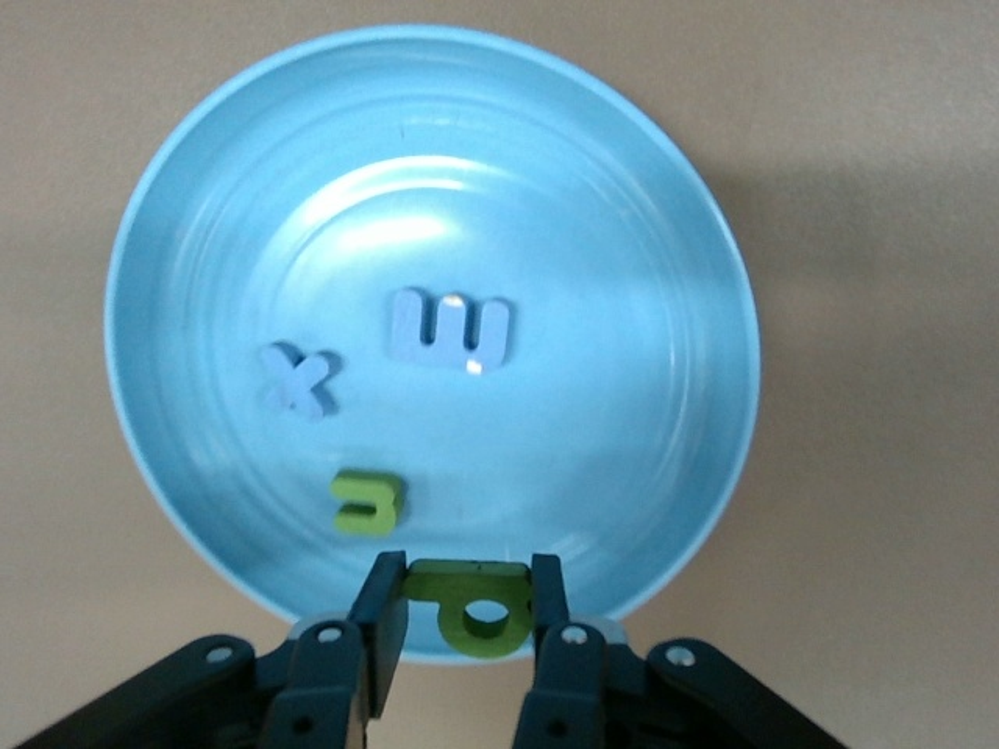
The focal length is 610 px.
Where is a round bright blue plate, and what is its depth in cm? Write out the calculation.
Position in the image: (376, 163)
Endpoints: (106, 324), (754, 320)
Size in the image = √((754 - 106)² + (324 - 320)²) = 648 px
True size ≈ 19.1 cm
Depth = focal length × true size / size in the image = 610 × 19.1 / 648 = 18.0 cm
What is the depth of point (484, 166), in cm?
18.0
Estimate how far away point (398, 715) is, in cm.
25.6
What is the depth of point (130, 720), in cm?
9.3
